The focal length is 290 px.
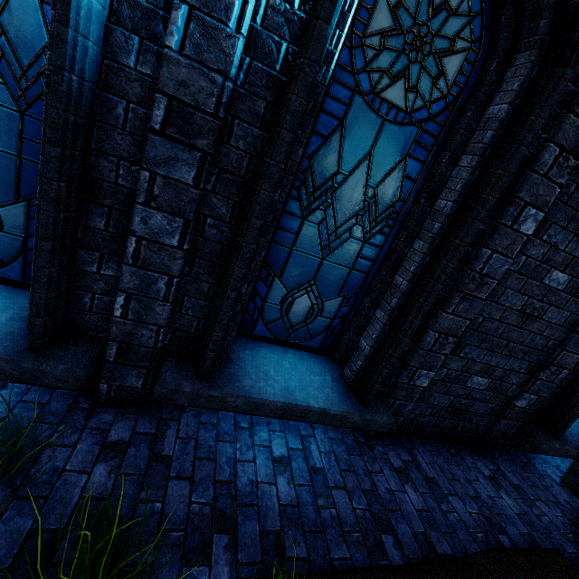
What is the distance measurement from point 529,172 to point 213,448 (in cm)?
380

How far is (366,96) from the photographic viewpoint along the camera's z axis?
8.11 feet

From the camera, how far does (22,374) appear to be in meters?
2.13

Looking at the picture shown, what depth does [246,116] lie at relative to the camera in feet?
6.66

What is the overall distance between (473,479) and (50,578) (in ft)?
14.0

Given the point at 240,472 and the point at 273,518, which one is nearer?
the point at 273,518

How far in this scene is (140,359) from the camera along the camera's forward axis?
2615 millimetres

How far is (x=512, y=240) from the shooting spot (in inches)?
110

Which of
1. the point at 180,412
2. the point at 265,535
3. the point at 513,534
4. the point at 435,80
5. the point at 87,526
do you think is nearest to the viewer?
the point at 87,526

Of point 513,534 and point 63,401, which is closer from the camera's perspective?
point 63,401

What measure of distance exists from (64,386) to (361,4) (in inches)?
146

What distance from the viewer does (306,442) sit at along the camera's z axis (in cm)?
319

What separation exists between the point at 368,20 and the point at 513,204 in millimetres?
1981

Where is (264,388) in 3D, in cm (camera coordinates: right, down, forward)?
(-24, 95, 279)

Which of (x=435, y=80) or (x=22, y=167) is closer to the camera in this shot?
(x=22, y=167)

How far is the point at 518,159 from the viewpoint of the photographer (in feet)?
7.34

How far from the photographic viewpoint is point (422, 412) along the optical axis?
3762 millimetres

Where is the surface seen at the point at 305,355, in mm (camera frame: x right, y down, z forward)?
(189, 782, 3453)

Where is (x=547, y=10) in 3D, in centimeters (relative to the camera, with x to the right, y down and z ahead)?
(182, -197, 204)

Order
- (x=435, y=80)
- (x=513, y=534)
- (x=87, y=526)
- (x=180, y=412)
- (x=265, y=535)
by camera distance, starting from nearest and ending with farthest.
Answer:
(x=87, y=526)
(x=265, y=535)
(x=435, y=80)
(x=180, y=412)
(x=513, y=534)

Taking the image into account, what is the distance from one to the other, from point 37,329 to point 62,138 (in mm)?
1353

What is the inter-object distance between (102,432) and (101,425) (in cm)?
8

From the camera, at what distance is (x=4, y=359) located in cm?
207
